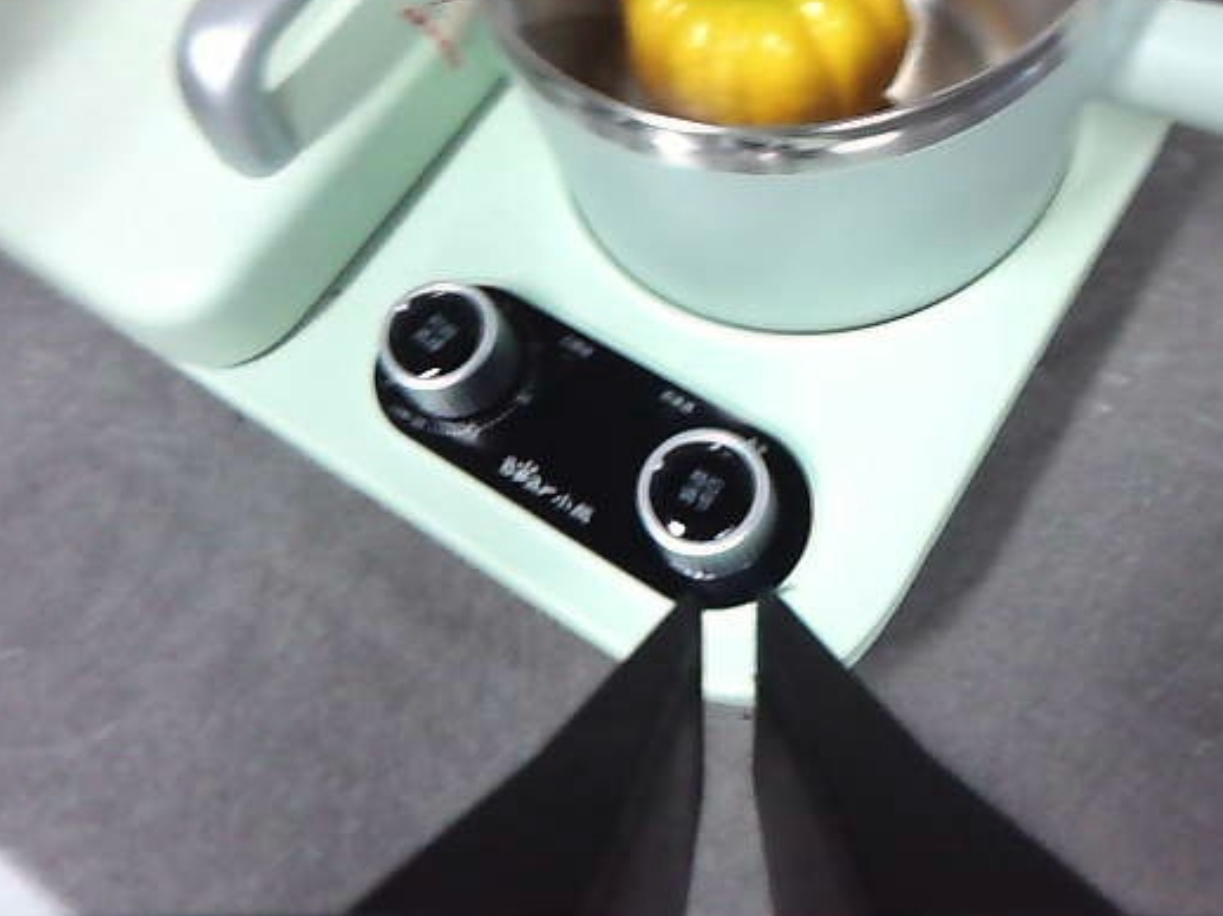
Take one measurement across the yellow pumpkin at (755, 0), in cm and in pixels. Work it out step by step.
Actual size ≈ 7.6 cm
Edge pixels: (622, 0), (900, 0)
Size in the image = 900 − 622 = 278 px
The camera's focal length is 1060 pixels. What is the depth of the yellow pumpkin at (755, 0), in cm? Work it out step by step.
Distance from the camera = focal length × actual size / size in the image = 1060 × 7.6 / 278 = 29.0 cm
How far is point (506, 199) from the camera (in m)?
0.324
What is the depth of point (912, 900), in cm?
6.7
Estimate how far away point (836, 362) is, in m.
0.289
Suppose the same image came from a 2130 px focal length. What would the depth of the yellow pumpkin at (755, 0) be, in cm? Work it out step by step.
Distance from the camera = focal length × actual size / size in the image = 2130 × 7.6 / 278 = 58.2 cm
